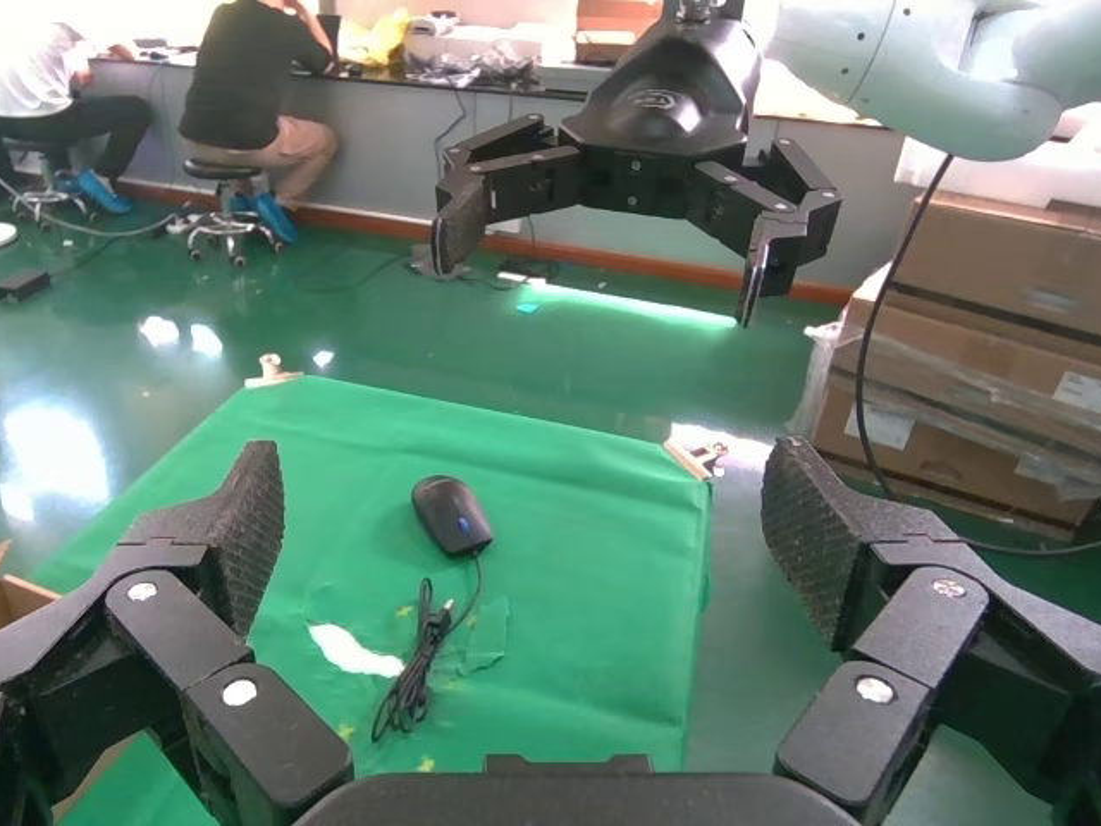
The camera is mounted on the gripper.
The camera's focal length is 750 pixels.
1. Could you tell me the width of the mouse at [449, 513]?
6.2 centimetres
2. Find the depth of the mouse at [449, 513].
73.0 centimetres
